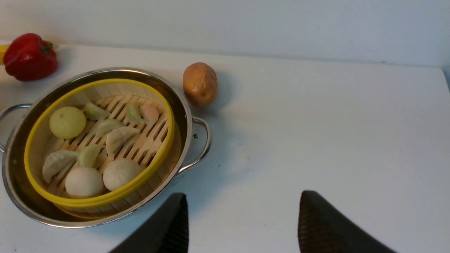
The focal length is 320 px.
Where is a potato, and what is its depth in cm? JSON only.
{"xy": [199, 76], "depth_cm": 54.8}
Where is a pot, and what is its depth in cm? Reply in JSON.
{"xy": [32, 204], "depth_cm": 42.6}
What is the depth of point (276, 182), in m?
0.502
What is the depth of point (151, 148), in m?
0.451
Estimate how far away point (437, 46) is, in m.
0.571
